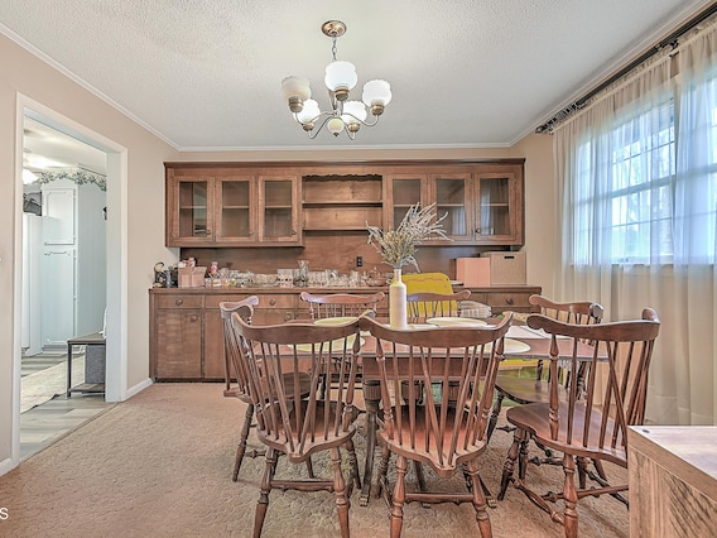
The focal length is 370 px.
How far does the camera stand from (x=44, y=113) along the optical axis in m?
2.35

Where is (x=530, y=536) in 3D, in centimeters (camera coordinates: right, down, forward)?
(72, 112, 160)

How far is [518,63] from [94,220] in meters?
5.37

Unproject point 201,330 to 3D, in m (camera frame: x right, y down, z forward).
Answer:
(-1.56, 0.61, 3.65)

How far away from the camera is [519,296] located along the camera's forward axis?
376 centimetres

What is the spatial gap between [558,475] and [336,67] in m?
2.47

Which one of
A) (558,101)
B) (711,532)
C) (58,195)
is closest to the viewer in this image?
(711,532)

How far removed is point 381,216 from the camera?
4.23 metres

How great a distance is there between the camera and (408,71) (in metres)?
2.61

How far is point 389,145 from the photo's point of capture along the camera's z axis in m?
4.19

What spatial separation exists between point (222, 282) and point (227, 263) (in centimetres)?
38

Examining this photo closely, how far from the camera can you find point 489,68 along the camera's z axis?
262cm

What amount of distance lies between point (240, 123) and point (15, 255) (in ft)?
6.86

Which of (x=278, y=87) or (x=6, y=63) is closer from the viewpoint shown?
(x=6, y=63)

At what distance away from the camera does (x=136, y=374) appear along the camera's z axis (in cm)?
339

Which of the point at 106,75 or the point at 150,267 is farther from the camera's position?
the point at 150,267

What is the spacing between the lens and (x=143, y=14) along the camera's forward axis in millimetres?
1972

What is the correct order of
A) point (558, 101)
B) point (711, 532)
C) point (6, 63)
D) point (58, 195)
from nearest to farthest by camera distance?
1. point (711, 532)
2. point (6, 63)
3. point (558, 101)
4. point (58, 195)

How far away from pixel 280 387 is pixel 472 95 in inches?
108

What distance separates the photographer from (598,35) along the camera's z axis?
2.27 metres

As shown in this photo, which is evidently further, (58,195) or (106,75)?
(58,195)

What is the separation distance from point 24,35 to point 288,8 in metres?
1.61

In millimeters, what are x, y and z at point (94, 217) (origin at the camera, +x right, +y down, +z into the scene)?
(-3645, -703, 5023)
